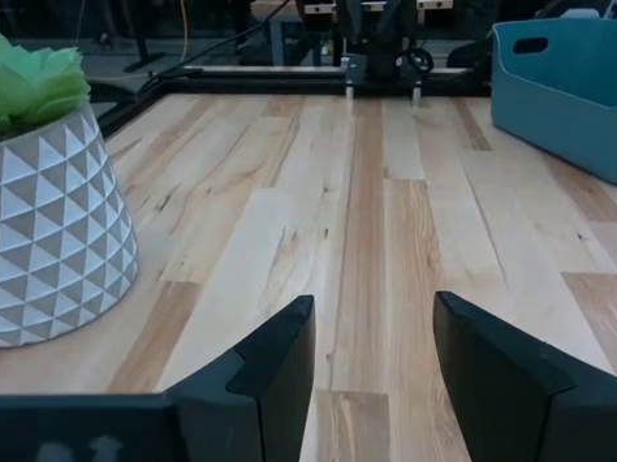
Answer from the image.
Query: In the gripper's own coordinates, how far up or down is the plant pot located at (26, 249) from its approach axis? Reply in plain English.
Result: In the gripper frame, the vertical correction needed to align with the plant pot located at (26, 249) is 0.030 m down.
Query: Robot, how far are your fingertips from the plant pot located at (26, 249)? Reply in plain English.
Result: The straight-line distance between the gripper tips and the plant pot located at (26, 249) is 0.221 m.
